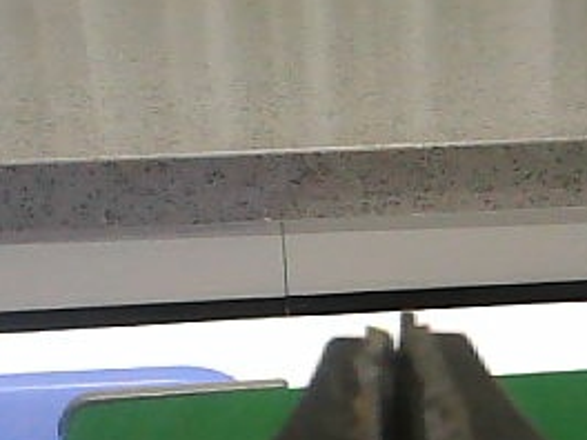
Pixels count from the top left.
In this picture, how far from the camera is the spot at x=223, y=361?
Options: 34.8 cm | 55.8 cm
55.8 cm
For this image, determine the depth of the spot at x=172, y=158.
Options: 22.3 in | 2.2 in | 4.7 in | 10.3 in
22.3 in
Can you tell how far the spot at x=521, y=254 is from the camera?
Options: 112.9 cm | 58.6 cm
58.6 cm
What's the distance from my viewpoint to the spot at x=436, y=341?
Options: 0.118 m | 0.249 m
0.118 m
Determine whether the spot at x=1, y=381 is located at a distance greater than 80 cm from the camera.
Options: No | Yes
No
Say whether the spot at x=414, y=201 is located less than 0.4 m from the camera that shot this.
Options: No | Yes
No
